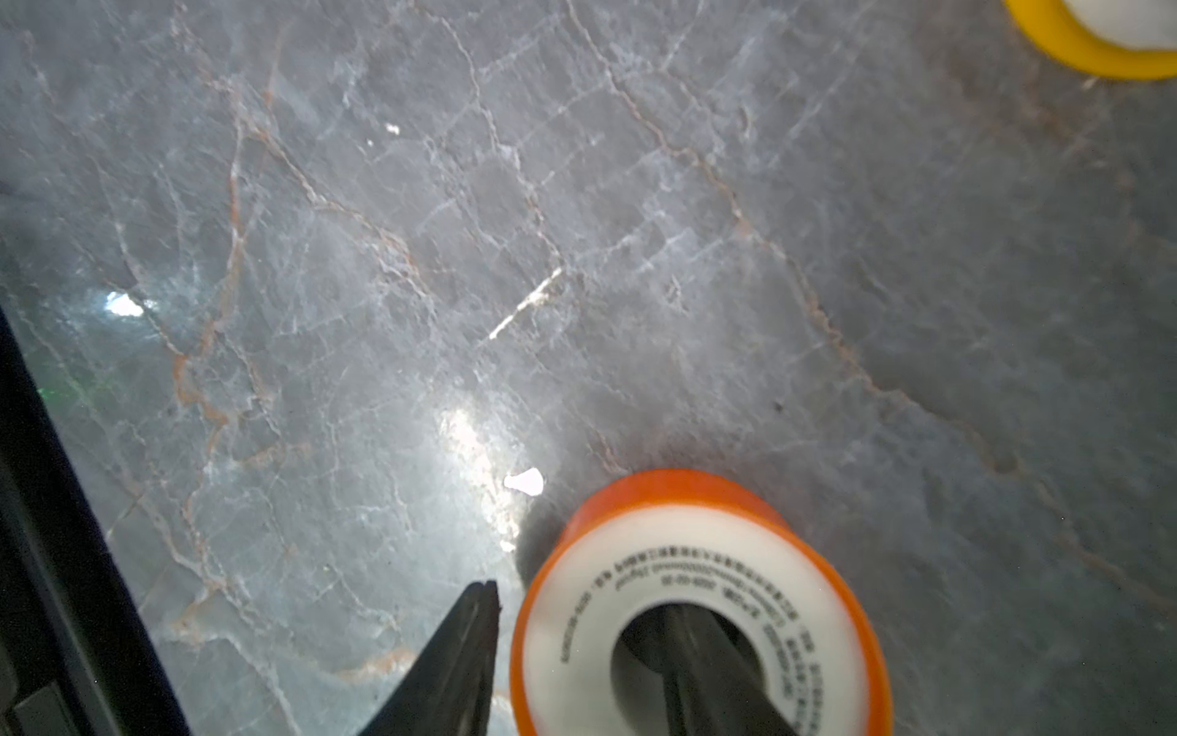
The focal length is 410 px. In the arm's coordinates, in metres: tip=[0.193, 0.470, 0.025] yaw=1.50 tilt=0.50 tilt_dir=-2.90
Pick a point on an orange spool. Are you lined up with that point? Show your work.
Orange spool: pixel (694, 553)
Where the gripper would land: (578, 601)
Error right in the image: about 0.024 m
Error up in the image: about 0.017 m
Image right, in the arm's axes = (cos(yaw), sin(yaw)) = (cos(1.50), sin(1.50)) = (0.071, 0.997)
Image up, in the arm's axes = (-sin(yaw), cos(yaw)) = (-0.997, 0.071)
Move = error right * image right + error up * image up = 0.024 * (0.071, 0.997) + 0.017 * (-0.997, 0.071) = (-0.015, 0.025) m
Goal = tip + move = (0.193, 0.470) + (-0.015, 0.025) = (0.178, 0.495) m
Length of the move = sqrt((-0.015)^2 + 0.025^2) = 0.029 m
Lined up (within 0.02 m)? 0.029 >= 0.02, so no
